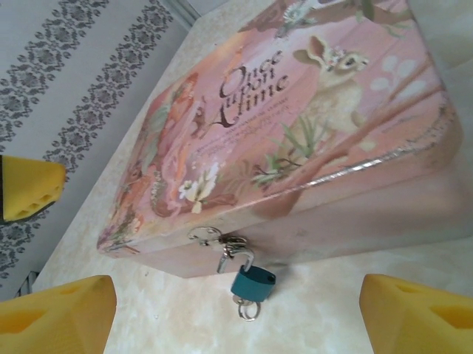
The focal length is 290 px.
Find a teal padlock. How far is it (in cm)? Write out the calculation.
Position in the image: (253, 284)
Edge pixels: (245, 299), (261, 268)
Size in the image = sqrt((261 - 245)^2 + (299 - 268)^2) = 35 px
Physical size ≈ 2.2 cm
Distance from the camera = focal length * physical size / size in the image = 290 * 2.2 / 35 = 18.2 cm
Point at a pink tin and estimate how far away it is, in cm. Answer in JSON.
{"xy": [283, 144], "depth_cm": 13.6}
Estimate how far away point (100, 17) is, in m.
0.65
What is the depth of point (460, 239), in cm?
14.4
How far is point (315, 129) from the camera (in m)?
0.12
